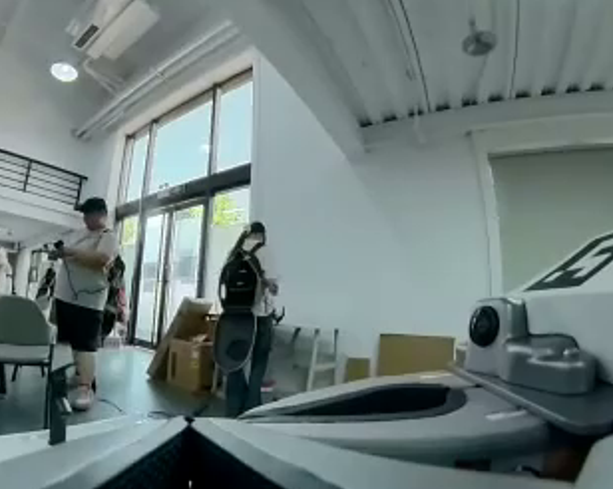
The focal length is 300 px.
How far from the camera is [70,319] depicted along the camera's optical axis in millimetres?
1756

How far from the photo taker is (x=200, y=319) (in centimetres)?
304.0

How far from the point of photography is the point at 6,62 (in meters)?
3.730

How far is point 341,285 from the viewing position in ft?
9.681

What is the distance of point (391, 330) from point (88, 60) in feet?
21.322

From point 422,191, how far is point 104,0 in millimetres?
4941

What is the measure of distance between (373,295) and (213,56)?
4.286 m

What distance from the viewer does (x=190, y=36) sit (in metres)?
4.367

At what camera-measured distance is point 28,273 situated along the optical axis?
20.953ft

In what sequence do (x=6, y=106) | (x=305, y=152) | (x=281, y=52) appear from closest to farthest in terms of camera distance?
(x=281, y=52), (x=305, y=152), (x=6, y=106)

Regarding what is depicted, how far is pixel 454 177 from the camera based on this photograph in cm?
271.5

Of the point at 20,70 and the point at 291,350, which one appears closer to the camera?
the point at 291,350

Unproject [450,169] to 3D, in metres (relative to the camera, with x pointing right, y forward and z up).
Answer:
(1.283, 2.742, 0.646)

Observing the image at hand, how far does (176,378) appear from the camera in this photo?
101.59 inches

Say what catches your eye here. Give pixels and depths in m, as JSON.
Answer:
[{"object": "black tap", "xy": [58, 414], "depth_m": 0.429}]

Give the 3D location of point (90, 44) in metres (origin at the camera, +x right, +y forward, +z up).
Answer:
(-3.285, 3.731, 3.601)

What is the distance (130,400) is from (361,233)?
2.534 m

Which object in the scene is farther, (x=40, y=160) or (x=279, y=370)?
(x=40, y=160)
